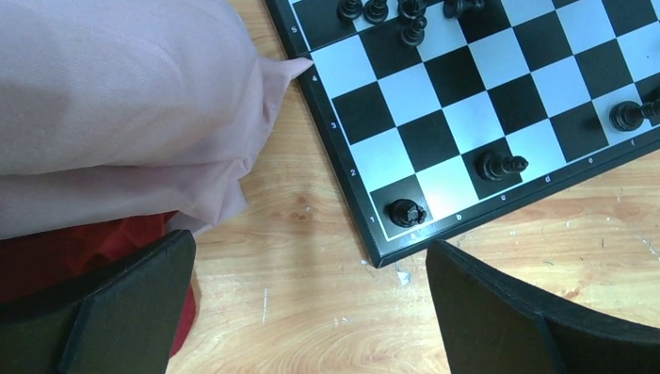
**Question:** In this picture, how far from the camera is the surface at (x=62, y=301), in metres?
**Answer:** Approx. 0.079 metres

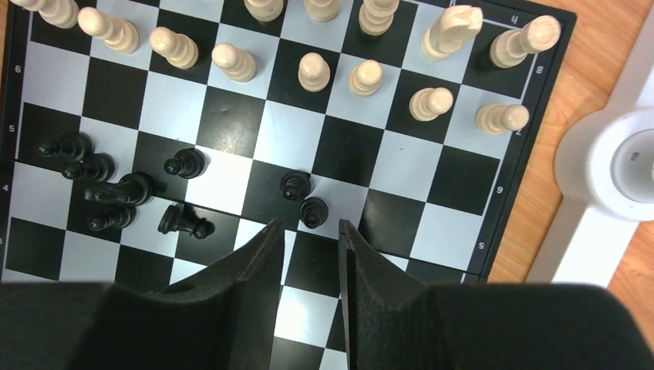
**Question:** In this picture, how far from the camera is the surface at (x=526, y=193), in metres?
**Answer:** Approx. 0.192 metres

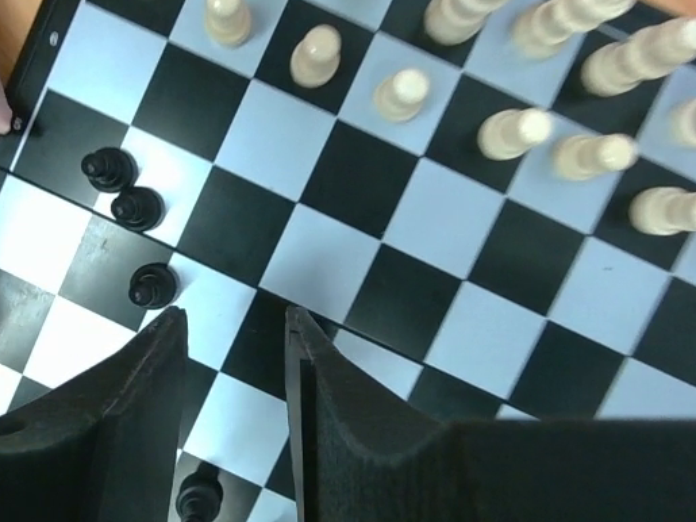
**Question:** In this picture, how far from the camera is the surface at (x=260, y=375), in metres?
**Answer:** Approx. 0.203 metres

